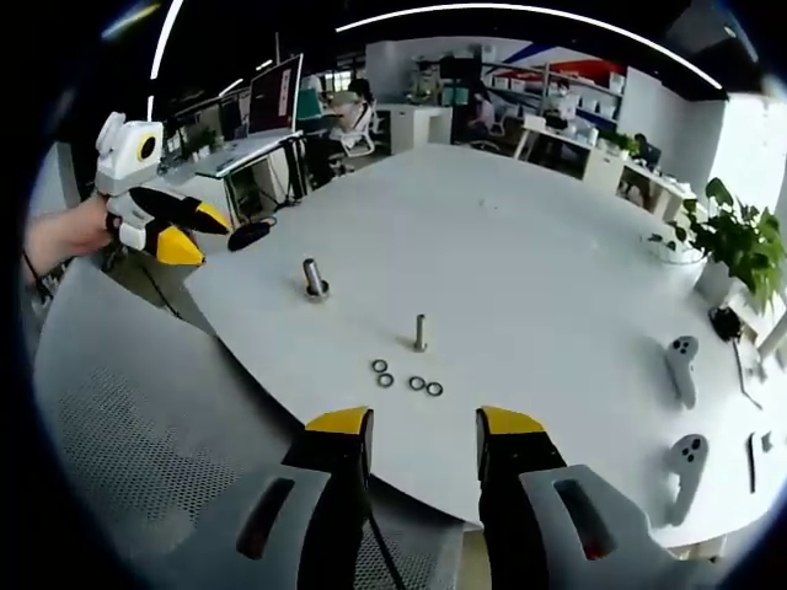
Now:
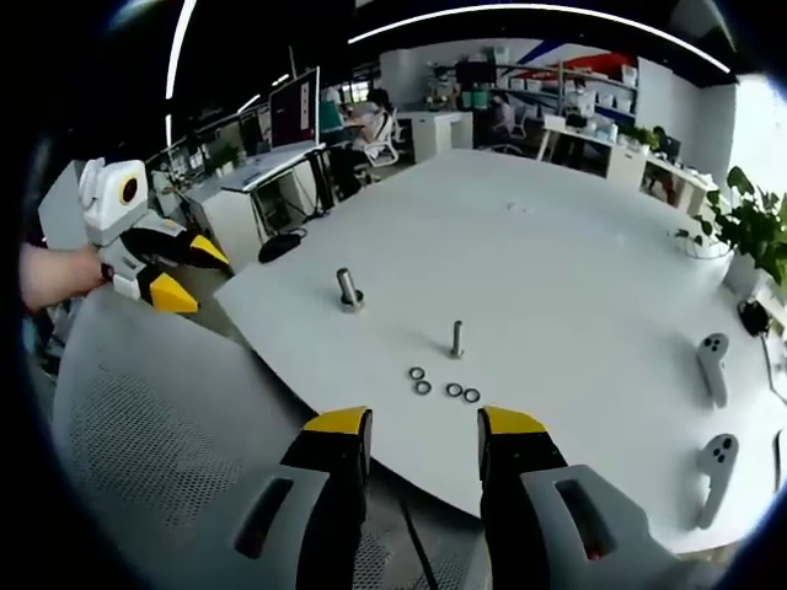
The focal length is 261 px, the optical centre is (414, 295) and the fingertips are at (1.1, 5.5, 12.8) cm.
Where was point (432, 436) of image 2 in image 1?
[395, 430]
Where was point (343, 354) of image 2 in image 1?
[307, 345]
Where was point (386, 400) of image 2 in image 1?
[350, 392]
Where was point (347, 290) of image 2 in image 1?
[313, 281]
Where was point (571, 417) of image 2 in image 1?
[547, 414]
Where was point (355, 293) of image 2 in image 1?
[321, 283]
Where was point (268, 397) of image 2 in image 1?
[232, 387]
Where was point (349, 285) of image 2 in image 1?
[315, 276]
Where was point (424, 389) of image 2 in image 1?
[386, 382]
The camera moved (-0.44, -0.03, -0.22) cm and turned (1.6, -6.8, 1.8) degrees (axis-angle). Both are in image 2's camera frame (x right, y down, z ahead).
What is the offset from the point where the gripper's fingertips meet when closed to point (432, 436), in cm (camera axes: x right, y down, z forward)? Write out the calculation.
In image 1: (395, 430)
Lens distortion: too large to triangulate
Estimated depth: about 23.4 cm
Right of the camera: about 1.8 cm
Down from the camera: about 14.2 cm
From the fingertips = (right, down, depth) - fingertips = (1.8, 14.2, 23.4) - (1.1, 5.5, 12.8) = (0.7, 8.7, 10.6) cm
Between the fingers? no
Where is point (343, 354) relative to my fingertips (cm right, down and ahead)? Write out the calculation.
In image 1: (307, 345)
Lens distortion: small
With the camera's turn undone = (307, 345) rotated by (-1.6, 6.8, -1.8) degrees = (343, 353)
Shift in y = 353 - 354 = -1 px, too small to triangulate
Estimated depth: about 32.1 cm
Right of the camera: about -9.1 cm
Down from the camera: about 7.6 cm
From the fingertips = (right, down, depth) - fingertips = (-9.1, 7.6, 32.1) - (1.1, 5.5, 12.8) = (-10.2, 2.1, 19.3) cm
Between the fingers? no
